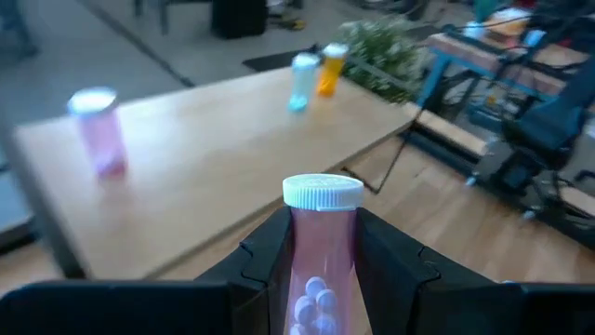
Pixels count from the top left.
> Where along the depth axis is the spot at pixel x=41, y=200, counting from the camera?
The camera is 20.7cm from the spot at pixel x=41, y=200.
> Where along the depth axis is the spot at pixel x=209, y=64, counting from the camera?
The camera is 269.8cm from the spot at pixel x=209, y=64.
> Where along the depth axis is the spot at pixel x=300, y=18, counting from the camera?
The camera is 426.1cm from the spot at pixel x=300, y=18.
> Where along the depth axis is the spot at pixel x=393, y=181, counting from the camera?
The camera is 55.3cm from the spot at pixel x=393, y=181.
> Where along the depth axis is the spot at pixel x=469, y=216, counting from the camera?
The camera is 51.8cm from the spot at pixel x=469, y=216.
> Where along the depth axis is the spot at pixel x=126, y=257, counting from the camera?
The camera is 19.2cm from the spot at pixel x=126, y=257.
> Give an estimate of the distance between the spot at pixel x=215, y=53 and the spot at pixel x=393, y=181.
Close to 280.2cm.
